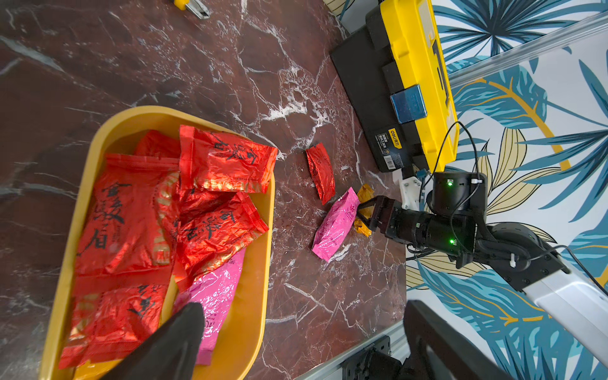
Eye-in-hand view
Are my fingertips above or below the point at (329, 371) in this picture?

above

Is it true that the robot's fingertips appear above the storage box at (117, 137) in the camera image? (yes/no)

no

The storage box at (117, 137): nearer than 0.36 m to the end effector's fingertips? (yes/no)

yes

